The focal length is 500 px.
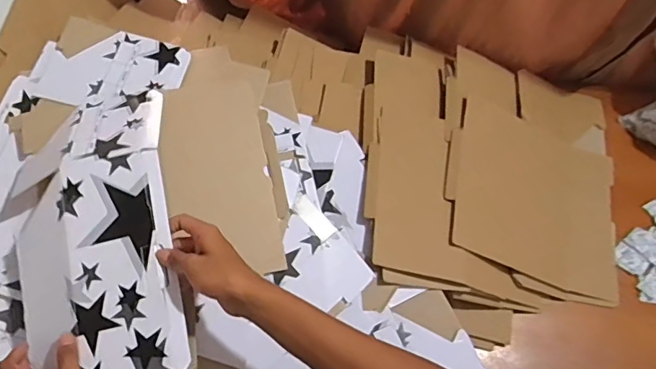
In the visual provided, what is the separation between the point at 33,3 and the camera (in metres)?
0.768

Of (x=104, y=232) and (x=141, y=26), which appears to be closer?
(x=104, y=232)

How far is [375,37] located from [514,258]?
0.444 metres

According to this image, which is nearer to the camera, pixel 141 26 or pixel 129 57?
pixel 129 57

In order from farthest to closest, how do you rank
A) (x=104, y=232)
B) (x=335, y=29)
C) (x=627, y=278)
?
(x=335, y=29) → (x=627, y=278) → (x=104, y=232)

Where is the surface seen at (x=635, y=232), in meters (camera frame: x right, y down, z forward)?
(0.511, 0.079, 0.898)

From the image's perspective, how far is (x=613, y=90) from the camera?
1.029m

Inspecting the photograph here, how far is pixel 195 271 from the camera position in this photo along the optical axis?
0.499 meters

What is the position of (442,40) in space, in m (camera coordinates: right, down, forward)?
(0.203, -0.263, 0.932)

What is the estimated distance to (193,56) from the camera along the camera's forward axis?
30.17 inches

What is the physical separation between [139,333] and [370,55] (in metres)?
0.603

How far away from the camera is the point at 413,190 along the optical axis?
77.6 cm

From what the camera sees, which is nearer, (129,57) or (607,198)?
(129,57)

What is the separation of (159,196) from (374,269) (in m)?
0.318

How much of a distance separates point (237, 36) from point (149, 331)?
56.1cm

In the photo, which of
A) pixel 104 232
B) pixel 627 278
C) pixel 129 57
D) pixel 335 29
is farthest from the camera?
pixel 335 29

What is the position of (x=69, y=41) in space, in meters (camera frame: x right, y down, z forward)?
(-0.404, -0.223, 0.745)

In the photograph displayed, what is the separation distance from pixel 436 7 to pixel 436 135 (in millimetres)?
229

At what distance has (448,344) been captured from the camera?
72.3 cm

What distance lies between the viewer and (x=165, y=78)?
74.3 centimetres

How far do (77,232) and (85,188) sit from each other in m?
0.052

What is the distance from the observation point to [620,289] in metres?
0.858

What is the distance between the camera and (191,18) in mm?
923
